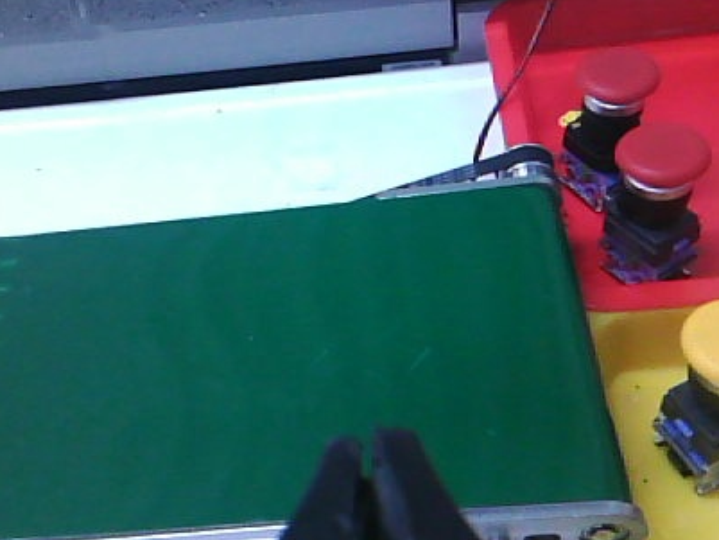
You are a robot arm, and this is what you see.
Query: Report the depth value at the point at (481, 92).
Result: 536mm, roughly.
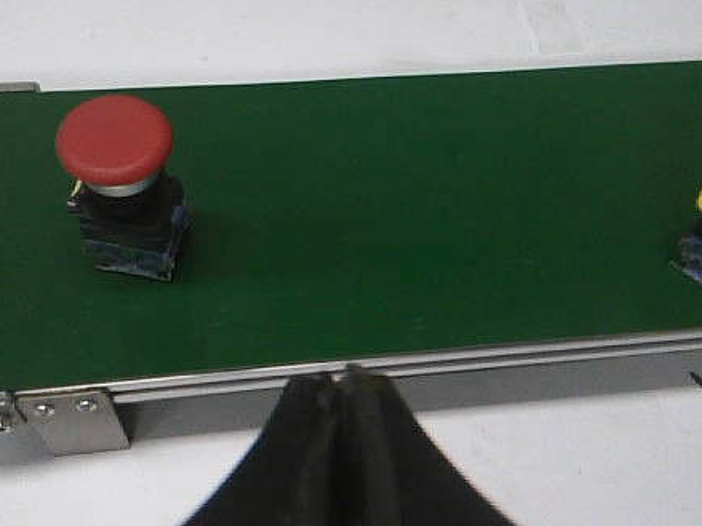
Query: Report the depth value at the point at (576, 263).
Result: 347mm, roughly.
